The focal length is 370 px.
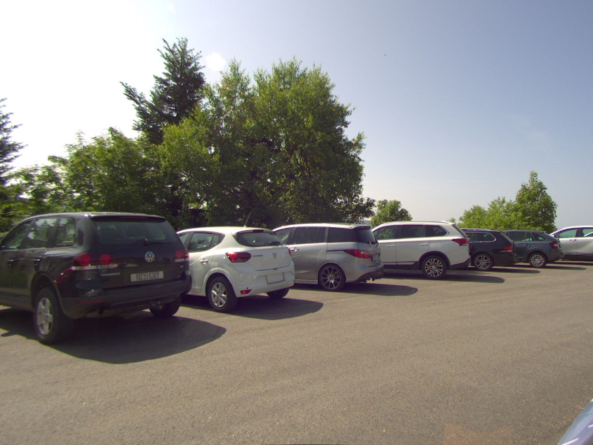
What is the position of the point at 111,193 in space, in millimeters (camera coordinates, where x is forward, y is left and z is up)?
(10626, 5252, 793)

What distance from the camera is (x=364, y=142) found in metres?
16.9

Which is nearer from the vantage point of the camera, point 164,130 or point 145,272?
point 145,272

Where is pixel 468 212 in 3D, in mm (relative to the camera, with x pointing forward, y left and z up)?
(24598, -11700, 637)

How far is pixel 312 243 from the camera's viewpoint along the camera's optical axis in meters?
9.04

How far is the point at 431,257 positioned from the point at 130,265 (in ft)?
27.1

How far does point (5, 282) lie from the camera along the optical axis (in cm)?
576

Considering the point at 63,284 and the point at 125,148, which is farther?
the point at 125,148

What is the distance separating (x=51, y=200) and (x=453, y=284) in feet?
39.7

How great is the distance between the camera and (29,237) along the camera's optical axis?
5.67m

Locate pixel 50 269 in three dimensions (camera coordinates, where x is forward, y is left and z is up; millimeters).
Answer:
(4904, 3199, -581)

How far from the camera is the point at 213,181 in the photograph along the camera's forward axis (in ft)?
47.6

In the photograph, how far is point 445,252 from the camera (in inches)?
410

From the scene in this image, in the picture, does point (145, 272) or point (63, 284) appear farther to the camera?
point (145, 272)

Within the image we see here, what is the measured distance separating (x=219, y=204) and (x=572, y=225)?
1532 centimetres

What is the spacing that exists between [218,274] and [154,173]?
673cm

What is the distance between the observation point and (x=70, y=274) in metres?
4.68

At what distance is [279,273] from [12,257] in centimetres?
419

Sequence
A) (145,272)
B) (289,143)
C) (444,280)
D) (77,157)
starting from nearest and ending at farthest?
(145,272)
(444,280)
(77,157)
(289,143)

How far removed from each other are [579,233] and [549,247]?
10.5 ft

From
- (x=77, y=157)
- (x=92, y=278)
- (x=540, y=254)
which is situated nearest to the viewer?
(x=92, y=278)

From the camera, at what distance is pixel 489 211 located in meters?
24.6

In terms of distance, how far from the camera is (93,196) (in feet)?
37.6
